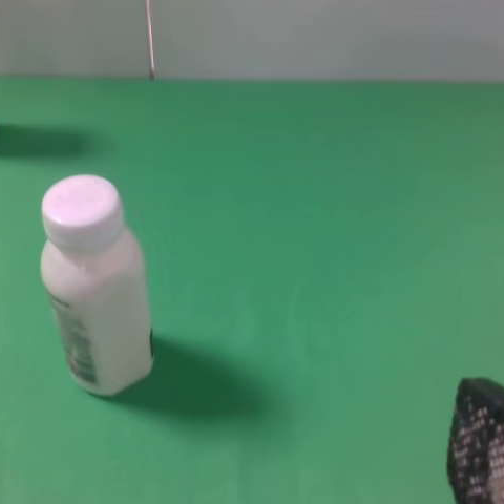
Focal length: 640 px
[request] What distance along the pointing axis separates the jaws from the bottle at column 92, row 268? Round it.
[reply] 19 cm
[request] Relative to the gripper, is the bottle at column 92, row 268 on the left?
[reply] yes
